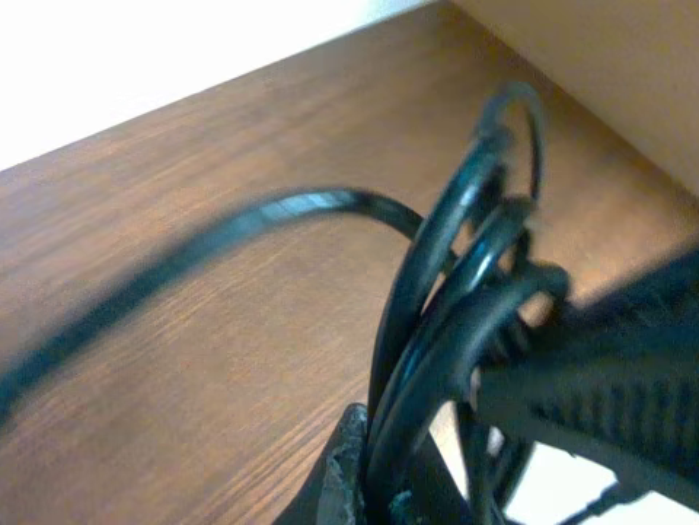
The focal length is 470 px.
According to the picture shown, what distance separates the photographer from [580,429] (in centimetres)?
12.2

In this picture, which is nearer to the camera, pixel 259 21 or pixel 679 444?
pixel 679 444

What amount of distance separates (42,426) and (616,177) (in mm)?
752

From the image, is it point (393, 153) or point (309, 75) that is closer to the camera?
point (393, 153)

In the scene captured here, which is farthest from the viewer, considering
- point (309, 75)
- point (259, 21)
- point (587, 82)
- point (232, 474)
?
point (587, 82)

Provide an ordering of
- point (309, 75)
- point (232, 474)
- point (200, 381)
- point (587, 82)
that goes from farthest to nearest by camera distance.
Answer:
1. point (587, 82)
2. point (309, 75)
3. point (200, 381)
4. point (232, 474)

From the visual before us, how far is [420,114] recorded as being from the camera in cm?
66.3

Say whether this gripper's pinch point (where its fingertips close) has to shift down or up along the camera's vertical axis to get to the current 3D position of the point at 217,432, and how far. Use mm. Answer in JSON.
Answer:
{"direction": "down", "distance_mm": 111}

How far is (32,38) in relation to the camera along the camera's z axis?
1.426 ft

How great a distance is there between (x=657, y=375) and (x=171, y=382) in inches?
15.82

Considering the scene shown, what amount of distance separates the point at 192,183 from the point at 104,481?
0.300m

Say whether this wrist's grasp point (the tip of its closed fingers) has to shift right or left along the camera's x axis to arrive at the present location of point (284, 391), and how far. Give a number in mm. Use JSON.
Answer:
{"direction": "left", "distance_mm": 66}

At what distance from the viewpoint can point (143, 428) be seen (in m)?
0.405

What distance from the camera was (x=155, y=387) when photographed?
1.386 ft

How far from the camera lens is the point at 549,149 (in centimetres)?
68.0

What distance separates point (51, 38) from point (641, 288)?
0.516 meters

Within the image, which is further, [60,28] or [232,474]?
[60,28]

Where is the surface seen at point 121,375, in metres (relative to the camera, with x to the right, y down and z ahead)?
(-0.195, 0.097, 0.423)

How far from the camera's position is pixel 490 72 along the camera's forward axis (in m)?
0.746

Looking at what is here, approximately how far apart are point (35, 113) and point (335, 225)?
312 mm

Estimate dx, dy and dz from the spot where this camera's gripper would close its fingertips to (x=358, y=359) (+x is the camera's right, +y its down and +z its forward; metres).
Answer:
(0.003, 0.061, 0.372)

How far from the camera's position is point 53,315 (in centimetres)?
43.8

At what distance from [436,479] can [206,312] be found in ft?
1.398

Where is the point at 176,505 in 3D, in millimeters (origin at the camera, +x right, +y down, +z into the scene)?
(-134, 190, 381)

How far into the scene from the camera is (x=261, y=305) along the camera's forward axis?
47.8 centimetres

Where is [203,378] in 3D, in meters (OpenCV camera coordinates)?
(-0.129, 0.103, 0.433)

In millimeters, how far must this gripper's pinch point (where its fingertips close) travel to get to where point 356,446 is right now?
22
